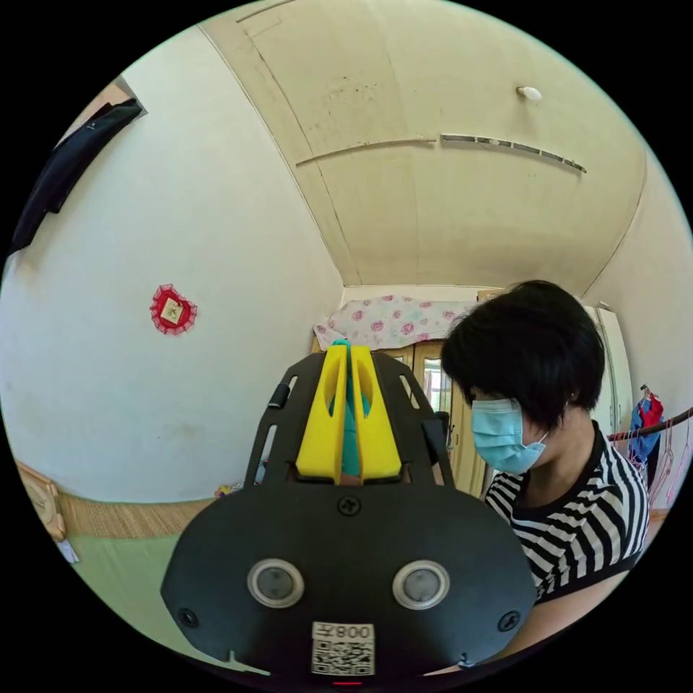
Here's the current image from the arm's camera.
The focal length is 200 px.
**If I drew a straight line from the spot at (229, 282) to the spot at (430, 184), how long would it be (feet)? Leave out the unit.**
6.8

**If I drew a straight line from the spot at (175, 403) to the spot at (235, 330), how long would it be (feet)? Leave out the unit.**
2.2

**If I drew a straight line from the spot at (192, 367) to the spot at (248, 364), how long would it be (feet)? Leave out the unit.**
1.6

**Give me the range from the camera to the spot at (235, 330). Answer in feet. Leave out the unit.**
4.4

**Tell me the distance between the camera and the spot at (192, 367). Answer in feet. Leave out the unit.**
3.4

**Check if the spot at (248, 364) is closer to camera than the spot at (229, 282). Answer yes or no.**
no

